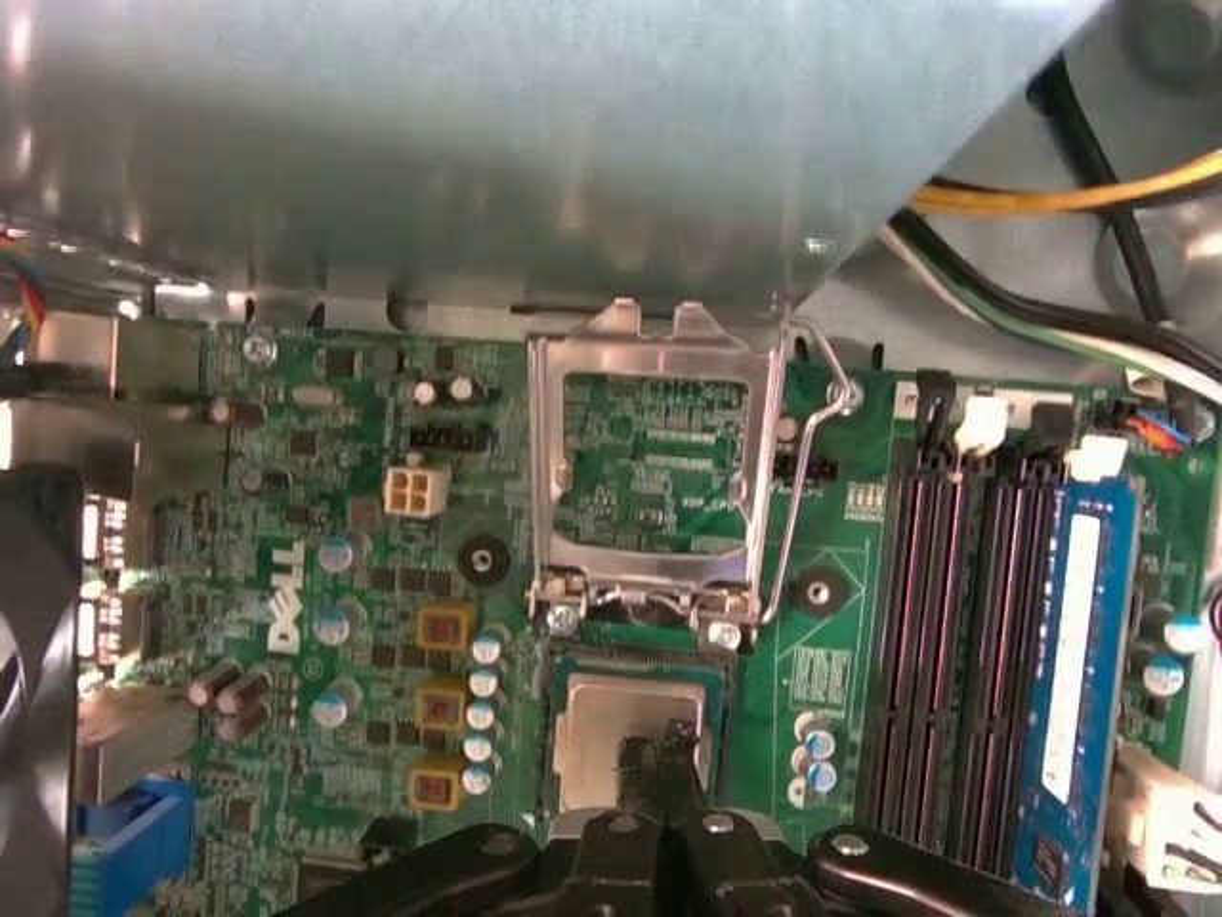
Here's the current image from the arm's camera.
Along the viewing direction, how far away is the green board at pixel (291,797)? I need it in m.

0.179 meters

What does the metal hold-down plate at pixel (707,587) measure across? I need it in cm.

4.7 centimeters

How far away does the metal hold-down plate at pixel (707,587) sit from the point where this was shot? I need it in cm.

16.3 centimeters

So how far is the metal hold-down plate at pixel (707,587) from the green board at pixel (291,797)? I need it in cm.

11.2 centimeters

